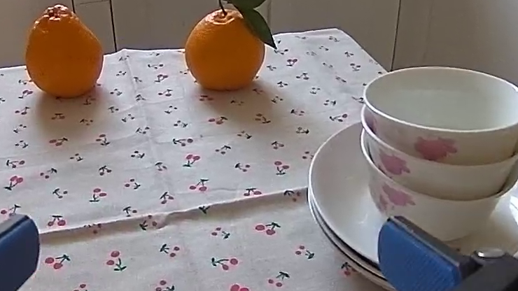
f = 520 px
Would a small pan to the left move the white plate at (337, 175) closer to the edge of the picture?
=> Yes.
Should the camera swing right or left to bring the white plate at (337, 175) toward the centre of the view?
=> Right.
